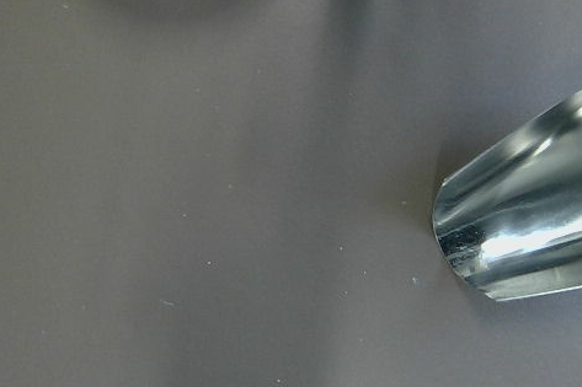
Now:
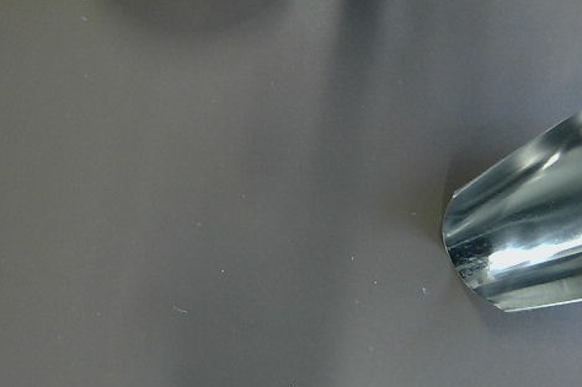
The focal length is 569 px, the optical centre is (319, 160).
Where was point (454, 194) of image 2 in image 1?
[444, 182]
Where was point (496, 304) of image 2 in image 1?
[487, 293]
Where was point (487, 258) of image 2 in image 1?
[479, 247]
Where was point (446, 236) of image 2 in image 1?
[436, 225]
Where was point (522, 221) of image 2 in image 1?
[513, 209]
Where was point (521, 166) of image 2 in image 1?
[512, 152]
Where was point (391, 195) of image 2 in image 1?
[381, 184]
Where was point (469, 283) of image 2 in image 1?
[460, 272]
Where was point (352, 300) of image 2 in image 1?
[341, 291]
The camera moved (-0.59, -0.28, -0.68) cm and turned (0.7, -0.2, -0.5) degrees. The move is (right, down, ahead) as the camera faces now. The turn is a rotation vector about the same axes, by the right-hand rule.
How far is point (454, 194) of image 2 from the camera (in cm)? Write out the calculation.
In image 1: (444, 182)
Lens distortion: small
Without the rotation = (444, 182) rotated by (-0.7, 0.2, 0.5) degrees = (446, 190)
Shift in x = 446 - 454 = -8 px, too small to triangulate
Depth by eye ≈ 31.1 cm
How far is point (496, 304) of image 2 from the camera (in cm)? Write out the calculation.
In image 1: (487, 293)
Lens distortion: small
Without the rotation = (487, 293) rotated by (-0.7, 0.2, 0.5) degrees = (488, 302)
Shift in x = 488 - 496 = -8 px, too small to triangulate
Depth by eye ≈ 30.5 cm
